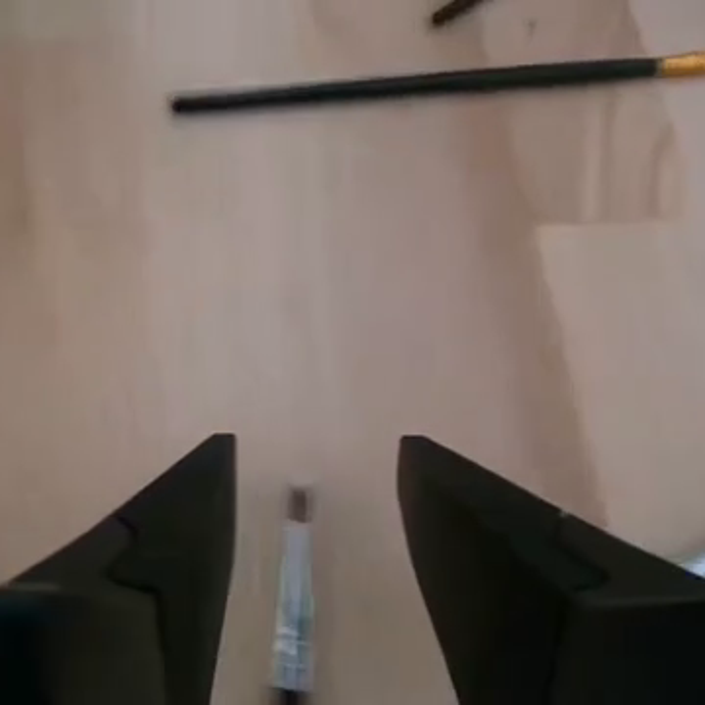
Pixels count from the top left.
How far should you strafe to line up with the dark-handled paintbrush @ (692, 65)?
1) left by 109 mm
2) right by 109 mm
2)
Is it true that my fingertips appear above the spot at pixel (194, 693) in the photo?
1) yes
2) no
1)
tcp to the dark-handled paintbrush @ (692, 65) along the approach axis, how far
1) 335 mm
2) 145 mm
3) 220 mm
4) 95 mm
4)
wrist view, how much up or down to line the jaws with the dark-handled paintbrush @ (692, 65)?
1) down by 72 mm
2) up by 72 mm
2)
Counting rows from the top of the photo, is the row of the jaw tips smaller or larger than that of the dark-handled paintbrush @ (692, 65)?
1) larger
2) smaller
1)
